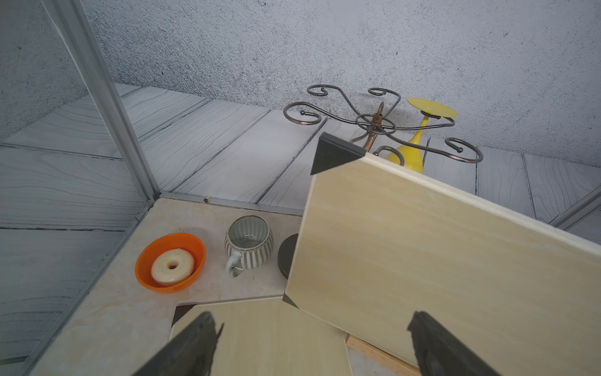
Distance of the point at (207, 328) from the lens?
8.5 cm
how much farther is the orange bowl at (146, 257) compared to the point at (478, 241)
21.0 cm
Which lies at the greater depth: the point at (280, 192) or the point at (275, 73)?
The point at (280, 192)
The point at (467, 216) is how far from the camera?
15.9 cm
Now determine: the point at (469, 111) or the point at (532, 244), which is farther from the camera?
The point at (469, 111)
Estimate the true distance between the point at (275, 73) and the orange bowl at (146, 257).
39.7 cm
